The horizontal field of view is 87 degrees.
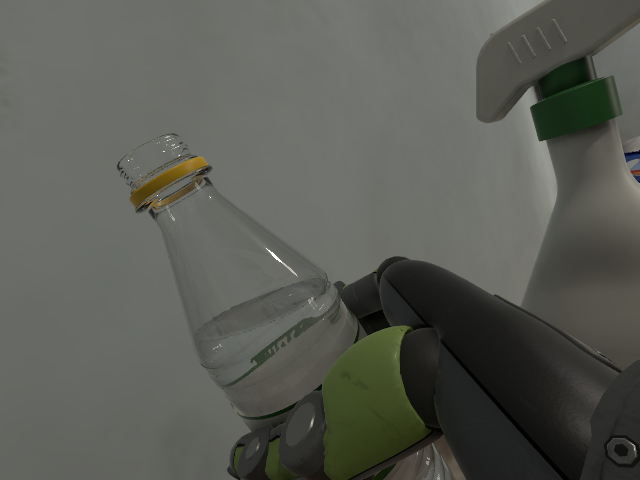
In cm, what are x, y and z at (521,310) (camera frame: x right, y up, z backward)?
(5.4, -1.9, -9.0)

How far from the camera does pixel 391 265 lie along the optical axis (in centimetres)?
13.3

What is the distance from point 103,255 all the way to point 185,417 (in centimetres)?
11.6

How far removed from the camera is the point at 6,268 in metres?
0.172

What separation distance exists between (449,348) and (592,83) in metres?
0.146

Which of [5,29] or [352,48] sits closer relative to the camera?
[5,29]

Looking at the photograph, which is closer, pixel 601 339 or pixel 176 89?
pixel 601 339

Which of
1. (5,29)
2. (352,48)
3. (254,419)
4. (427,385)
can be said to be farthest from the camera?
(352,48)

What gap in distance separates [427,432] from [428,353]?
0.73 inches

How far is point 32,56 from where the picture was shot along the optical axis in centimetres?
19.5

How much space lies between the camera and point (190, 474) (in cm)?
21.6

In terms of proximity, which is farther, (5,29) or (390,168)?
(390,168)

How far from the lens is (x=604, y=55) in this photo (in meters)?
2.724

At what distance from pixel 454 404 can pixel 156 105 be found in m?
0.260

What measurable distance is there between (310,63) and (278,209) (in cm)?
18.3

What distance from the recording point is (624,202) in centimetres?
15.1

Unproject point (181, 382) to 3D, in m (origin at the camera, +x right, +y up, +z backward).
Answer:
(-0.091, -0.094, -0.222)

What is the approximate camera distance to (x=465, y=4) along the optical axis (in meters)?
0.852

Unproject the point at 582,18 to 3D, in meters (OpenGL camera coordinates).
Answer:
(0.111, 0.094, -0.143)

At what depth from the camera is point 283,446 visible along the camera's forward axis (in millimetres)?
101

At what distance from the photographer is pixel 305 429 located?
9.7 cm

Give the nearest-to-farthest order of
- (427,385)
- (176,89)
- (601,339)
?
(427,385) → (601,339) → (176,89)

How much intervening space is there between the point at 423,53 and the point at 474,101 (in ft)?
0.769
